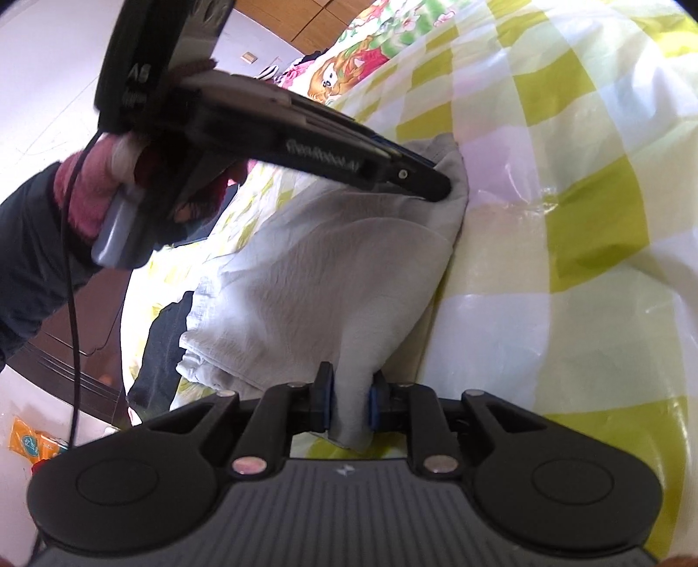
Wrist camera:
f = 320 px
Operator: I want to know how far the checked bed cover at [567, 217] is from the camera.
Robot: The checked bed cover at [567, 217] sits about 11.6 centimeters away.
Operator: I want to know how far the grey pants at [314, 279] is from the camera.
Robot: The grey pants at [314, 279] sits about 18.3 centimeters away.
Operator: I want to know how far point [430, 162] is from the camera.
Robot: Point [430, 162] sits about 18.7 centimeters away.
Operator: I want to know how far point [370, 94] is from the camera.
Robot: Point [370, 94] sits about 38.1 centimeters away.
